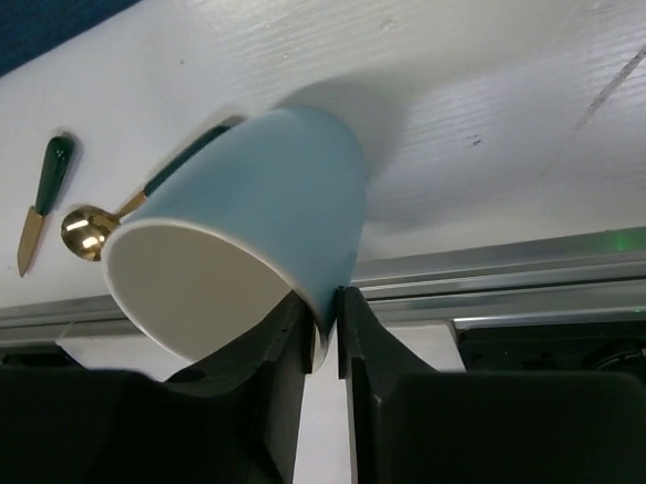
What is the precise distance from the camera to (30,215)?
1.070ft

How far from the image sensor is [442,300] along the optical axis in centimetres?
25.7

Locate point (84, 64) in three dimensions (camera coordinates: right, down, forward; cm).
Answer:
(-12.0, -9.0, 22.3)

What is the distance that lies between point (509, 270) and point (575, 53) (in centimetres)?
11.3

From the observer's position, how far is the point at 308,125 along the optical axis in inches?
6.90

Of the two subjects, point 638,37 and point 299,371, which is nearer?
point 299,371

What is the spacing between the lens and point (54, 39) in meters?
0.217

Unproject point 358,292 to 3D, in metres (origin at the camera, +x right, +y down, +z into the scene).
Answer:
(0.011, 0.016, 0.137)

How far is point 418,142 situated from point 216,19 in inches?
4.02

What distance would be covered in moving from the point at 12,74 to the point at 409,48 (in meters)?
0.217

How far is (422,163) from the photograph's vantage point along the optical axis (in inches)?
7.91

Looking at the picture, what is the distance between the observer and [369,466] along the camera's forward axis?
2.30 inches

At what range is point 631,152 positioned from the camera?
0.168m

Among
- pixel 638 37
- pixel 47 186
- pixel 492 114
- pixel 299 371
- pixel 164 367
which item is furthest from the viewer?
pixel 164 367

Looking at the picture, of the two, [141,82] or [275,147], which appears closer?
[275,147]

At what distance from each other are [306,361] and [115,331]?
0.336 m

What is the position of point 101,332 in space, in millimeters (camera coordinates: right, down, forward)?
(-209, 86, 418)

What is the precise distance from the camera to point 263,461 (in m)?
0.072

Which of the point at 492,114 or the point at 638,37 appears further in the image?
the point at 492,114

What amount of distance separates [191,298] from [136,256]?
3.1 centimetres

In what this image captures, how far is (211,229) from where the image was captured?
11.9 centimetres

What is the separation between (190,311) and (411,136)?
121 mm

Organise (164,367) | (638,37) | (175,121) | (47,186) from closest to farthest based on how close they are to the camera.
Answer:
(638,37) → (175,121) → (47,186) → (164,367)
